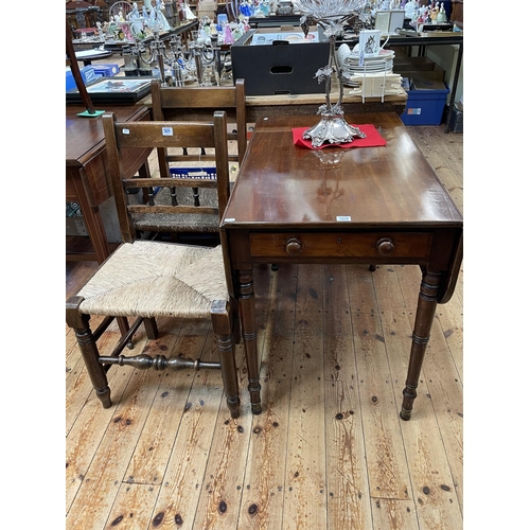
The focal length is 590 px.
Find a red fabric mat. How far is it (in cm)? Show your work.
Location: (355, 143)
Opposite edges: (293, 139), (383, 138)
Size in pixels = sqrt((383 - 293)**2 + (139 - 138)**2) = 90 px
Physical size ~ 31.1 cm
Distance from the camera = focal length * physical size / size in pixels = 590 * 31.1 / 90 = 203.9 cm
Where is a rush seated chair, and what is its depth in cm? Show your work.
Location: (159, 262)
Opposite edges: (108, 406), (170, 122)
Size in pixels = sqrt((170 - 108)**2 + (406 - 122)**2) = 291 px
Physical size ~ 94.3 cm
Distance from the camera = focal length * physical size / size in pixels = 590 * 94.3 / 291 = 191.2 cm
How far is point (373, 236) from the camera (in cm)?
163.4
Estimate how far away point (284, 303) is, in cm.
255.8
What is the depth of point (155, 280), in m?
1.929
